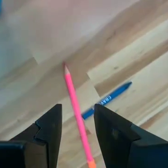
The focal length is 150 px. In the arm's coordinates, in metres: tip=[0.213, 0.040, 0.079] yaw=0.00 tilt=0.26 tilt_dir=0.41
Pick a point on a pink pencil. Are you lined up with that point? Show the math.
Pink pencil: pixel (74, 105)
Where the gripper would land: (57, 83)
Error right in the picture ~ 0.023 m
Error up in the picture ~ -0.032 m
Picture right, in the arm's axes = (cos(yaw), sin(yaw)) = (cos(0.00), sin(0.00)) = (1.000, 0.000)
Picture up, in the arm's axes = (-sin(yaw), cos(yaw)) = (0.000, 1.000)
Move = error right * picture right + error up * picture up = 0.023 * (1.000, 0.000) + (-0.032) * (0.000, 1.000) = (0.023, -0.032) m
Goal = tip + move = (0.213, 0.040) + (0.023, -0.032) = (0.236, 0.008) m
Distance to move = sqrt(0.023**2 + (-0.032)**2) = 0.039 m
Lined up (within 0.02 m)? 0.039 >= 0.02, so no
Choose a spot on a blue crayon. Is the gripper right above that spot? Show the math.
Blue crayon: pixel (110, 97)
Where the gripper would land: (57, 83)
Error right in the picture ~ 0.078 m
Error up in the picture ~ -0.026 m
Picture right, in the arm's axes = (cos(yaw), sin(yaw)) = (cos(0.00), sin(0.00)) = (1.000, 0.000)
Picture up, in the arm's axes = (-sin(yaw), cos(yaw)) = (0.000, 1.000)
Move = error right * picture right + error up * picture up = 0.078 * (1.000, 0.000) + (-0.026) * (0.000, 1.000) = (0.078, -0.026) m
Goal = tip + move = (0.213, 0.040) + (0.078, -0.026) = (0.291, 0.014) m
Distance to move = sqrt(0.078**2 + (-0.026)**2) = 0.082 m
Lined up (within 0.02 m)? 0.082 >= 0.02, so no
